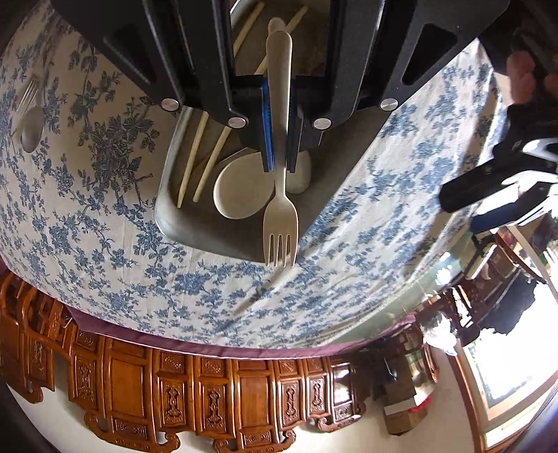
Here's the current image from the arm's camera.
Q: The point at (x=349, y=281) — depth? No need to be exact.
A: ~360 mm
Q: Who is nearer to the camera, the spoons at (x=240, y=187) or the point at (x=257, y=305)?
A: the spoons at (x=240, y=187)
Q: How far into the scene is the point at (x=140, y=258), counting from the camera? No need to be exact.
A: ~241 mm
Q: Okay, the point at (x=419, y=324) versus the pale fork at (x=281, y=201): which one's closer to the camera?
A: the pale fork at (x=281, y=201)
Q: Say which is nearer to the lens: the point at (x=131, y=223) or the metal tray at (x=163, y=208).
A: the metal tray at (x=163, y=208)
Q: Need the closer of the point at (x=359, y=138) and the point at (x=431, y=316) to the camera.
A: the point at (x=359, y=138)
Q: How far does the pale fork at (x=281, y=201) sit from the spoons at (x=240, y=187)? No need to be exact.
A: ~50 mm
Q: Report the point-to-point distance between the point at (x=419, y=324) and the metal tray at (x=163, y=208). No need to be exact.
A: ~1827 mm
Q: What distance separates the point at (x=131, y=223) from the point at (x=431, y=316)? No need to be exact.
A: ~1884 mm
